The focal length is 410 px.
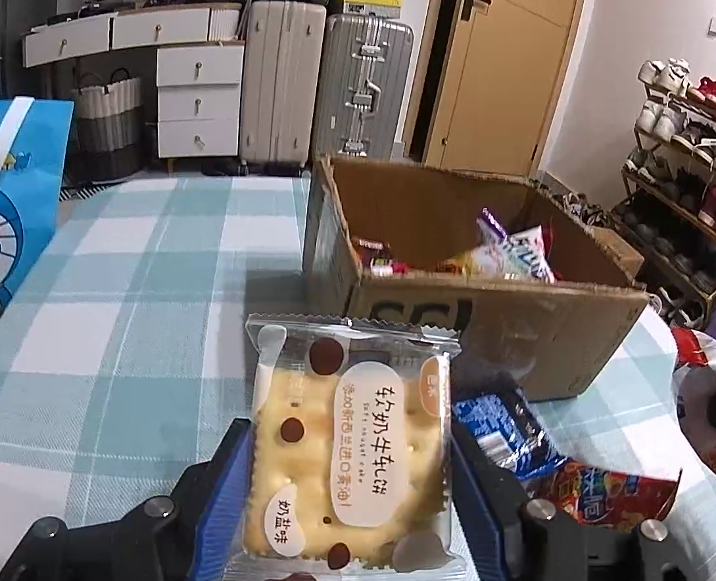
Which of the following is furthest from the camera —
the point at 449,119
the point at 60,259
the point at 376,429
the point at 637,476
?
the point at 449,119

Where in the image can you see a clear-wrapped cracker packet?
[353, 459]

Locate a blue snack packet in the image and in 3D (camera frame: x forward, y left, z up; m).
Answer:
[500, 432], at (0.262, -0.101, -0.099)

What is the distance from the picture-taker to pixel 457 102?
2400mm

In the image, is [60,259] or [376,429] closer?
[376,429]

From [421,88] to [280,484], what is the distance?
2766 millimetres

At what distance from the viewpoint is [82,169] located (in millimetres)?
1846

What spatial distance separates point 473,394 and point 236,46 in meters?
1.970

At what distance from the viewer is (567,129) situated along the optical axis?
2615mm

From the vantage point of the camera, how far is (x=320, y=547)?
0.093 metres

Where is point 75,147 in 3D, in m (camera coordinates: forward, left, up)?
(1.763, 1.562, 0.841)

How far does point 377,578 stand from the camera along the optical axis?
0.090 m

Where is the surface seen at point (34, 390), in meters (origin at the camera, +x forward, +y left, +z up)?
(0.249, 0.268, -0.076)

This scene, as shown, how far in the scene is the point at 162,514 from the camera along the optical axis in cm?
6.6

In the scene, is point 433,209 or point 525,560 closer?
point 525,560

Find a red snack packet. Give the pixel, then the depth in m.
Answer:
[611, 491], 0.196 m

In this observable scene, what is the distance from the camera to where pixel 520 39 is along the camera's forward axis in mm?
2204

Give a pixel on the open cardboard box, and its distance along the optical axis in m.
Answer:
(493, 321), 0.253 m

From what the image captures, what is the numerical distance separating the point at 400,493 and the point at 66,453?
0.841ft

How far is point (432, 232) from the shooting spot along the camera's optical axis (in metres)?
0.427

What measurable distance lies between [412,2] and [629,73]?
1467 mm

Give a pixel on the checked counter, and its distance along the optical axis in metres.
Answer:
(113, 334), 0.319 metres
